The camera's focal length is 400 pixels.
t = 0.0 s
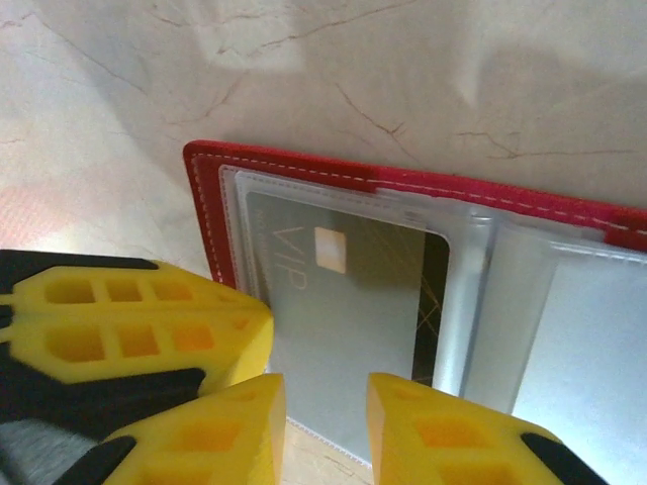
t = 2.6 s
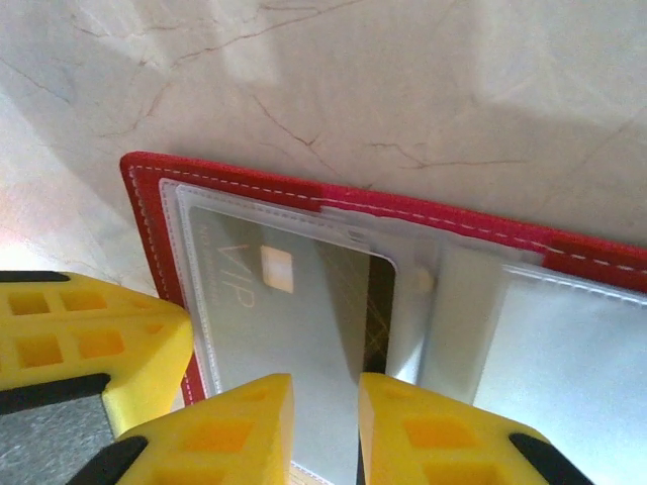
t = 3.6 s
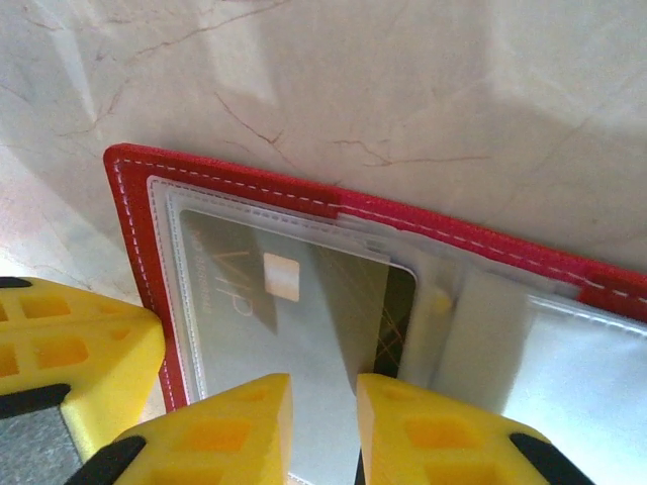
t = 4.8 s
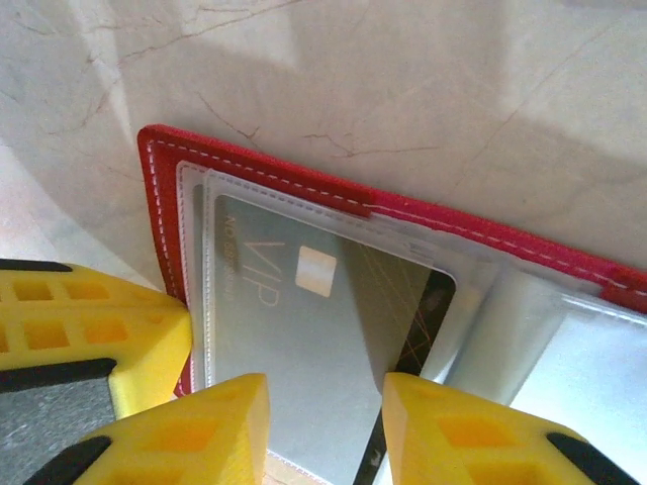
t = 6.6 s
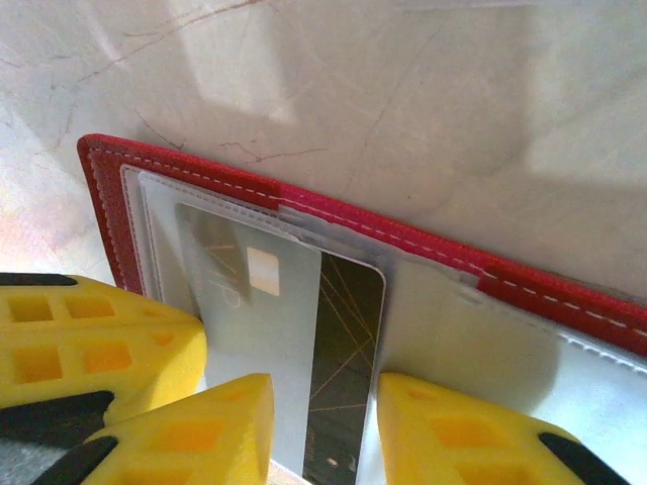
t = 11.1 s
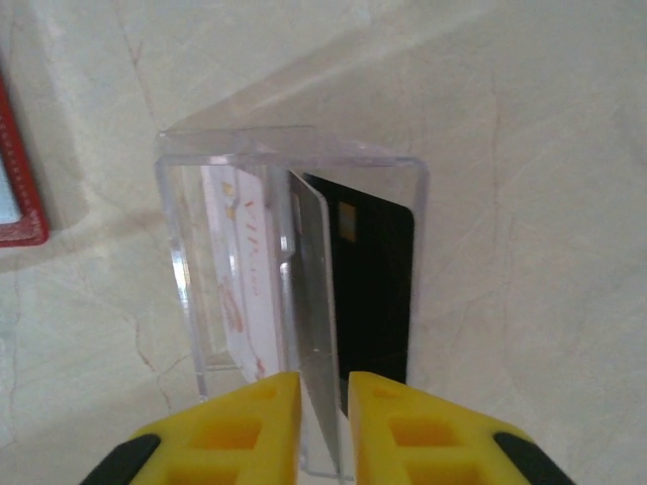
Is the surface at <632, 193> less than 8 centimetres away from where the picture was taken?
no
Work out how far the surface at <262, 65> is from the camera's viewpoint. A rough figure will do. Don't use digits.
fourteen centimetres
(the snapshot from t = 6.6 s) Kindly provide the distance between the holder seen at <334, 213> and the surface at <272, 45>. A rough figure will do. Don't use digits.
three centimetres
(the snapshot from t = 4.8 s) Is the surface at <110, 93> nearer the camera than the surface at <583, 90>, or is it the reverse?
the surface at <583, 90>
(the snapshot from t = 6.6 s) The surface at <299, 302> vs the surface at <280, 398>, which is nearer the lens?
the surface at <299, 302>
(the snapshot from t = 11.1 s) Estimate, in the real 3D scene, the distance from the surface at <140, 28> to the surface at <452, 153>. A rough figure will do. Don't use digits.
twelve centimetres
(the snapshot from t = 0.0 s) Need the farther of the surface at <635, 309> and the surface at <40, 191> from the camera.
the surface at <40, 191>
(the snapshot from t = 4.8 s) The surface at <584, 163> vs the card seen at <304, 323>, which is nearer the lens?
the surface at <584, 163>
